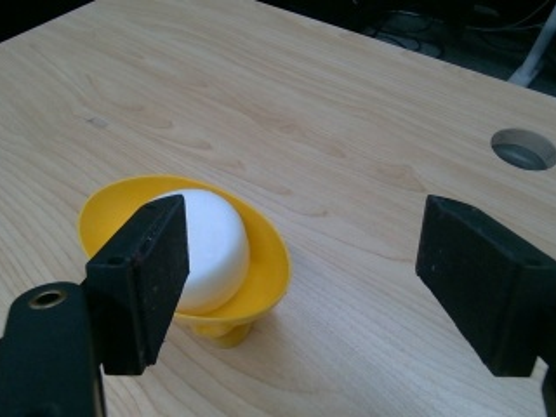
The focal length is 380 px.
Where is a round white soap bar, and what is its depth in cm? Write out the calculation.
Position in the image: (218, 237)
Endpoints: (202, 190), (216, 306)
Apparent size = √((216 − 202)² + (306 − 190)²) = 117 px
Actual size ≈ 6.2 cm
Distance = focal length × actual size / apparent size = 380 × 6.2 / 117 = 20.1 cm
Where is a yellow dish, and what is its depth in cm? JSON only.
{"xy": [223, 325], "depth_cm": 17.5}
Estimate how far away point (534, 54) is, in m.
1.335
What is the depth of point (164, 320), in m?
0.085
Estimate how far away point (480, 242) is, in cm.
8.0
